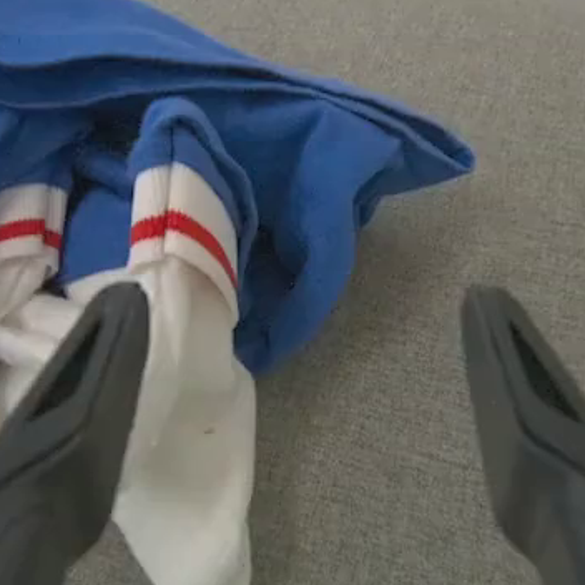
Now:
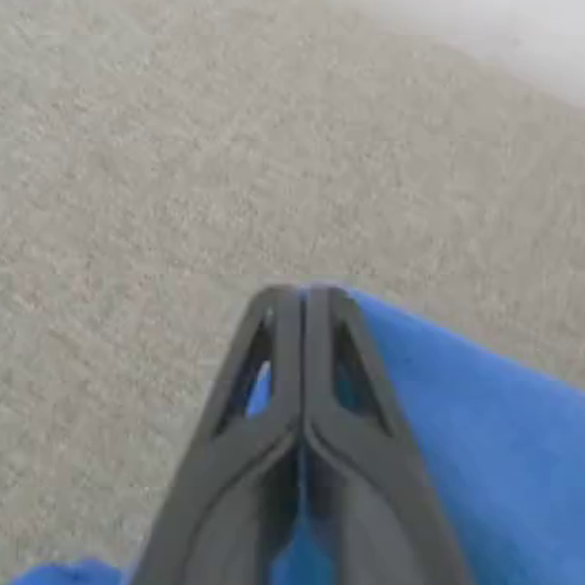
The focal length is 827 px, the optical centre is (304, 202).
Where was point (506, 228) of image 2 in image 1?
[403, 38]
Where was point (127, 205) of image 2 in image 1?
hidden
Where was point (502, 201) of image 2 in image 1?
[397, 23]
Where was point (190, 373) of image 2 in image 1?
hidden
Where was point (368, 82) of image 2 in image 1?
out of view
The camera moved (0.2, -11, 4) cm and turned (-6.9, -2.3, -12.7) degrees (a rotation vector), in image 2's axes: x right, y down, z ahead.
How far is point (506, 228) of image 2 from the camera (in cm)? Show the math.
Match in image 1: (403, 38)
Lens distortion: small
With the camera's turn undone = (403, 38) rotated by (6.9, 2.3, 12.7) degrees = (486, -38)
Parallax in y = -38 - 228 = -266 px
Pixels from centre = -38 - 202 = -240 px
Depth = (focal length * move down - pixels from centre * move ahead) / parallax = (827 * (-11) - (-240) * 4) / (-266) = (-9097 - (-960)) / (-266) = -8137 / (-266) = 30.6 cm
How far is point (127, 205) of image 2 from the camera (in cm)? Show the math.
Match in image 1: hidden, so can't triangulate
Depth ≈ 28.5 cm
